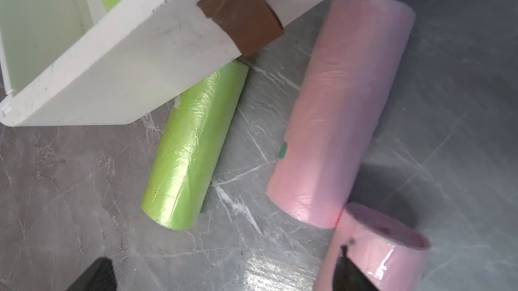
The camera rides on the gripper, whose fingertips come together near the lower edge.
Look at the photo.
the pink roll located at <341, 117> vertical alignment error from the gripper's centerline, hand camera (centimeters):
0.6 up
